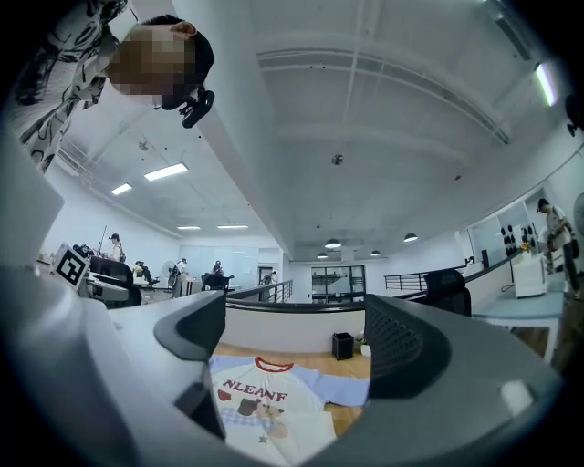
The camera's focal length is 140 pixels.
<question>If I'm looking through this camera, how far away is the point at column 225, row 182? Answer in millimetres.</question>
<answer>Approximately 3638 millimetres.</answer>
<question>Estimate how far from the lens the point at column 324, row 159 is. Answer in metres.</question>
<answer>Approximately 2.748 metres.</answer>
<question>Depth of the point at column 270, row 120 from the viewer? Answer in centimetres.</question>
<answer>Approximately 186.2 centimetres.</answer>
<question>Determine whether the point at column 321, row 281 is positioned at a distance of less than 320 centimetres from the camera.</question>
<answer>No.</answer>
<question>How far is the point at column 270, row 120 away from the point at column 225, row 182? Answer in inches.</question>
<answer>Approximately 94.5 inches.</answer>
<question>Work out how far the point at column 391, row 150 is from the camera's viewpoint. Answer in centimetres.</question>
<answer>Approximately 234.5 centimetres.</answer>
